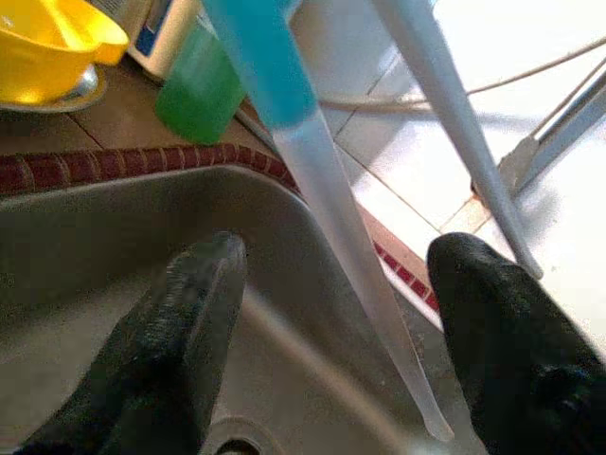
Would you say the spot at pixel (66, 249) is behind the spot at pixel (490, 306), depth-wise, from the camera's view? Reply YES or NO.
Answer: YES.
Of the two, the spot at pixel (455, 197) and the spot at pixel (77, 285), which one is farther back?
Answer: The spot at pixel (455, 197).
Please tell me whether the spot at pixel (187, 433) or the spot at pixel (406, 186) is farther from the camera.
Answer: The spot at pixel (406, 186).
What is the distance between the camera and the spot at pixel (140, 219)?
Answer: 28.1 centimetres.
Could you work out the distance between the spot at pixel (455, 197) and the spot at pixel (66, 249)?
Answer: 36.4 centimetres.
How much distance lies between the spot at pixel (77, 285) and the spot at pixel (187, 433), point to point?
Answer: 24.8 centimetres.
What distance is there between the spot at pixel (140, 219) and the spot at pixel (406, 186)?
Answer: 28.3 centimetres.
